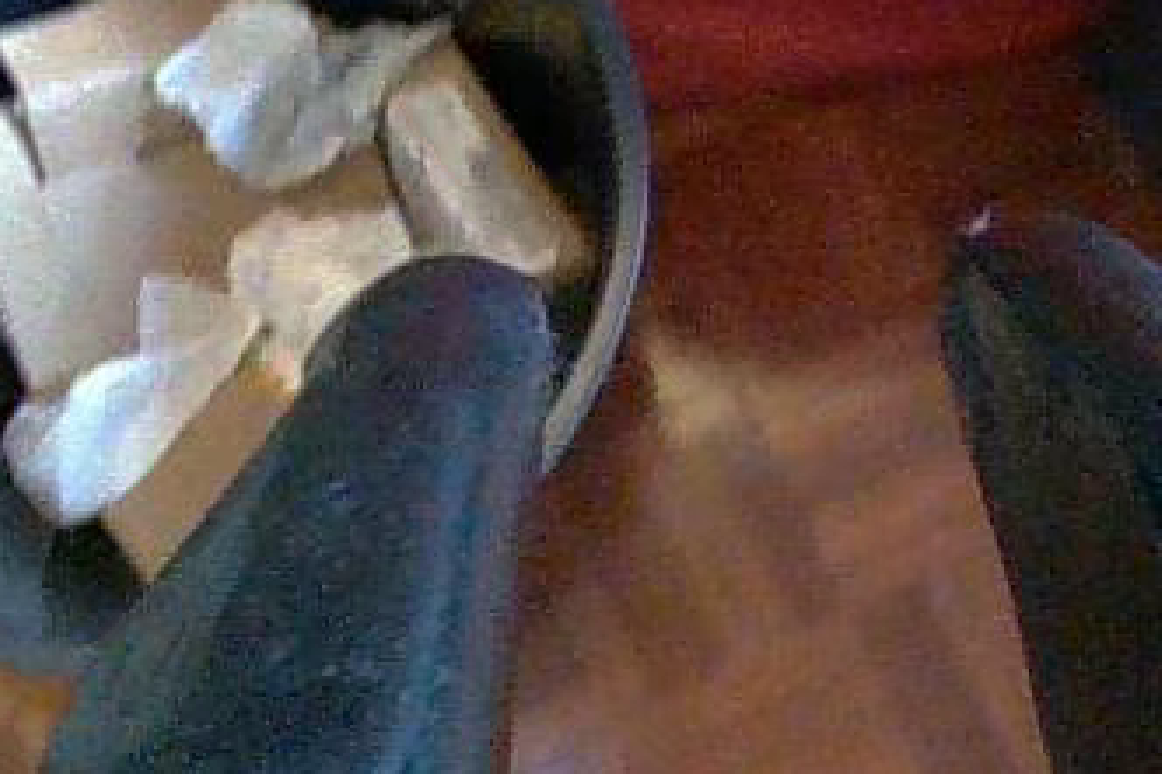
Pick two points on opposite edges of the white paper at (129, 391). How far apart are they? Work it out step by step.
Actual size ≈ 10.2 cm
Endpoints: (30, 494), (222, 296)
Size in pixels = sqrt((222 - 30)^2 + (494 - 296)^2) = 276 px
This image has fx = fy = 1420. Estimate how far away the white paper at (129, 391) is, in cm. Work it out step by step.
Distance from the camera = focal length * actual size / size in pixels = 1420 * 10.2 / 276 = 52.5 cm
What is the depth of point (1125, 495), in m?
0.071
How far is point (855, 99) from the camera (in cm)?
77.3
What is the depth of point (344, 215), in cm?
57.7
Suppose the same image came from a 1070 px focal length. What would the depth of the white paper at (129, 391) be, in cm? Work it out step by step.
Distance from the camera = focal length * actual size / size in pixels = 1070 * 10.2 / 276 = 39.5 cm
